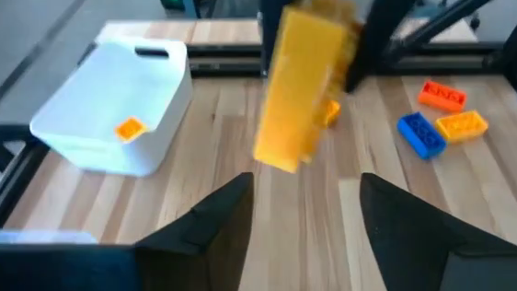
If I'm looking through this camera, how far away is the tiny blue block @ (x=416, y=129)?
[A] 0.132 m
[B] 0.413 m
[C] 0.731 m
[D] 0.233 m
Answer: B
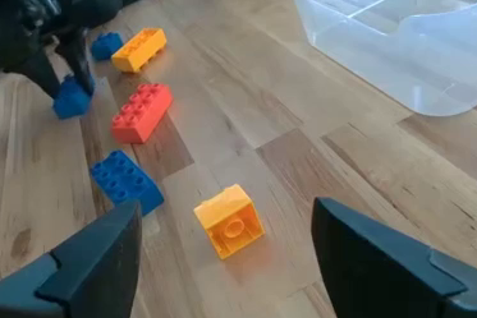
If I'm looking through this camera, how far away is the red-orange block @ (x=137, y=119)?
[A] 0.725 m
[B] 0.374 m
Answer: B
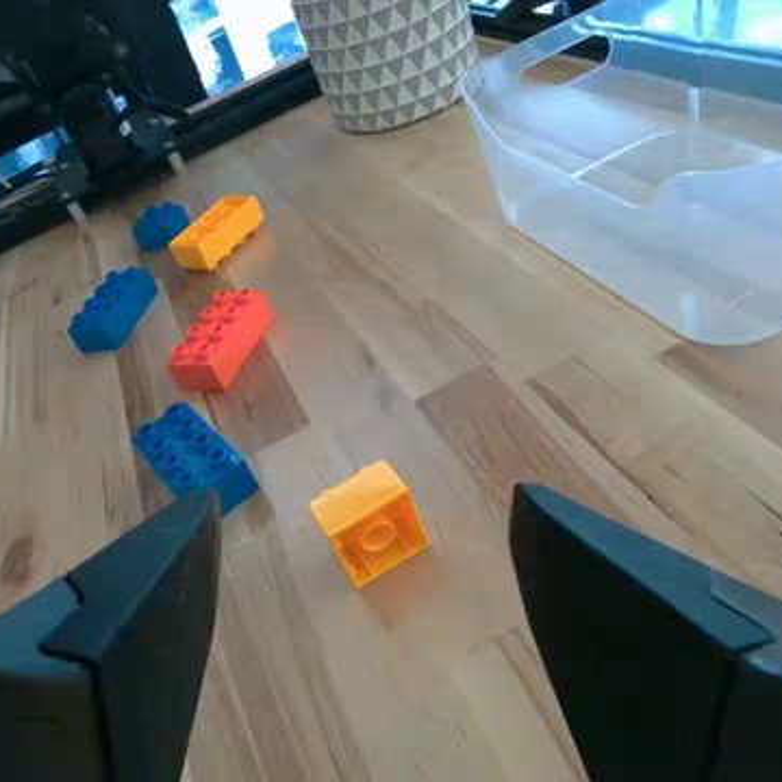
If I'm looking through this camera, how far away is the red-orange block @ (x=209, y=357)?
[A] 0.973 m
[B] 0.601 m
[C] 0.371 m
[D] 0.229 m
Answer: C
